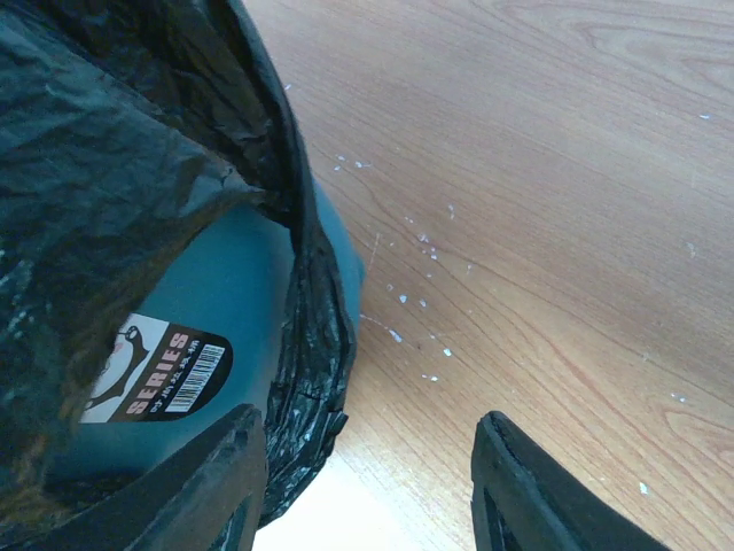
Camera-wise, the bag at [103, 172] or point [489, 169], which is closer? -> bag at [103, 172]
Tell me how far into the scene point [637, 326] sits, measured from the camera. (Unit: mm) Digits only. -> 240
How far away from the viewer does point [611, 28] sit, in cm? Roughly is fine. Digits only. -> 30
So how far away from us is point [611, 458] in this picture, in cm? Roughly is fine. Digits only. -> 22
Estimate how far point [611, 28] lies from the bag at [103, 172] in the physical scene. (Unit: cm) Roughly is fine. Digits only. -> 34
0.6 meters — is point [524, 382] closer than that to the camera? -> Yes
